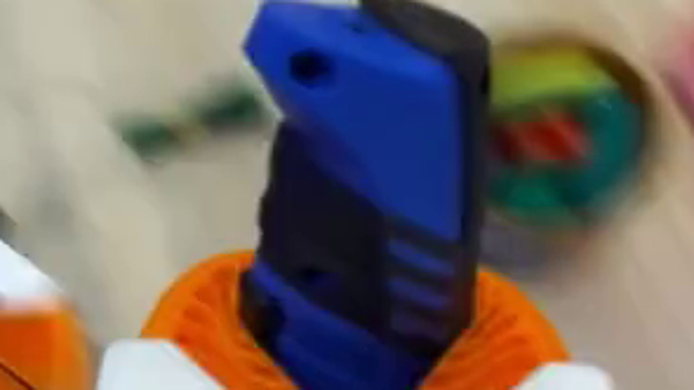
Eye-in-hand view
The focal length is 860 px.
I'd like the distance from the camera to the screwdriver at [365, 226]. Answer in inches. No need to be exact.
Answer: Depth: 6 in.
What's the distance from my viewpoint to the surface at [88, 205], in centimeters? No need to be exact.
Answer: Around 57 cm.
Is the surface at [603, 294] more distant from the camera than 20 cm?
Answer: yes
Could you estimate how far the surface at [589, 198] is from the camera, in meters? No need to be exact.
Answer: The depth is 0.51 m.
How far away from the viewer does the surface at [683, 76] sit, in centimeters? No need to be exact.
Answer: Its depth is about 61 cm.
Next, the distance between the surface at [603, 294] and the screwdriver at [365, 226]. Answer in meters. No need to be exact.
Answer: It comes to 0.44 m.
